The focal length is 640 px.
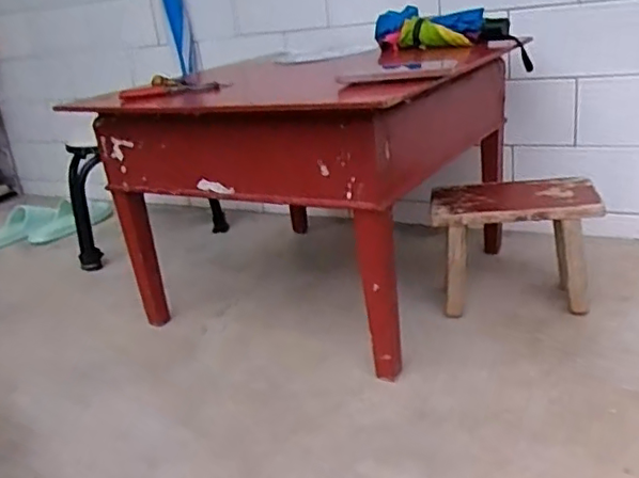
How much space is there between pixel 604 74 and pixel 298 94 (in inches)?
24.79

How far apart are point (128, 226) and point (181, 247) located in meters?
0.531

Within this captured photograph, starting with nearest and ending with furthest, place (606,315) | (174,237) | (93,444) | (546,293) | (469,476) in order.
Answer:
1. (469,476)
2. (93,444)
3. (606,315)
4. (546,293)
5. (174,237)

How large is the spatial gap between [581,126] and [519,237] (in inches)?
11.38

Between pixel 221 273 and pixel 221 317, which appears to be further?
pixel 221 273

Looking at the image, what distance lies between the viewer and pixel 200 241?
5.822 ft

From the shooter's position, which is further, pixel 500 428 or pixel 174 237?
pixel 174 237

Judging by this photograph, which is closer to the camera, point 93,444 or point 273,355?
point 93,444

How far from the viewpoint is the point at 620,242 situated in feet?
4.540

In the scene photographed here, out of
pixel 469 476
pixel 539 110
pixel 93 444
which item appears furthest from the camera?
pixel 539 110

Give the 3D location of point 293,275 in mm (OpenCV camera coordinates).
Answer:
(-56, 79, 1378)

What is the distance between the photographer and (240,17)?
1.750 m

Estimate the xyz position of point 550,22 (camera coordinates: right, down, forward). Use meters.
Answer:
(0.471, -0.441, 1.313)

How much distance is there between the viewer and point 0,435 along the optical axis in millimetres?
981

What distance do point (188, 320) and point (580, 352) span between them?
729 mm

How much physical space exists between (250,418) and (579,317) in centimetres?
58.9

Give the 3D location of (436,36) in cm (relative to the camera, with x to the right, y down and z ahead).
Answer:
(23.3, -40.3, 128.1)

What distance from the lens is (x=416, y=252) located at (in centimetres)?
155.2

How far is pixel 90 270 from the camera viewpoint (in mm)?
1628

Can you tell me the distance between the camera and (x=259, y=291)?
1355mm

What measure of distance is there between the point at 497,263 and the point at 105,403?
0.869 m

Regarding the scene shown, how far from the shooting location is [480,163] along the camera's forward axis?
1.338 metres

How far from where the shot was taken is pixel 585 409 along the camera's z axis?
877mm
